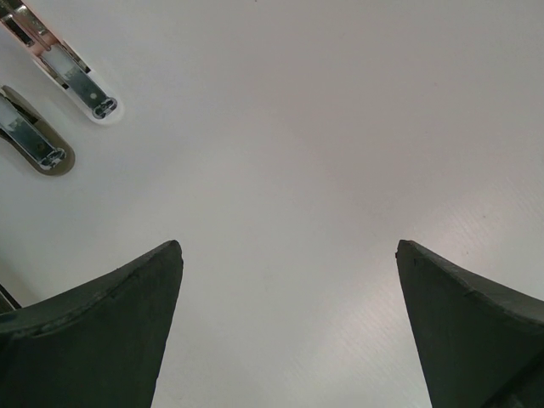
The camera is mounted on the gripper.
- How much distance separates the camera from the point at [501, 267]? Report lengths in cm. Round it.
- approx. 33cm
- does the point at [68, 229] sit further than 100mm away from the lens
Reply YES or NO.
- YES
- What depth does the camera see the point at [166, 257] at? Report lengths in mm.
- approx. 132mm
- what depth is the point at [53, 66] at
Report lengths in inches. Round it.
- approx. 10in
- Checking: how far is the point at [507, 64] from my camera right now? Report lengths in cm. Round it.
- approx. 33cm
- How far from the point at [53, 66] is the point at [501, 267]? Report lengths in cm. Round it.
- approx. 40cm
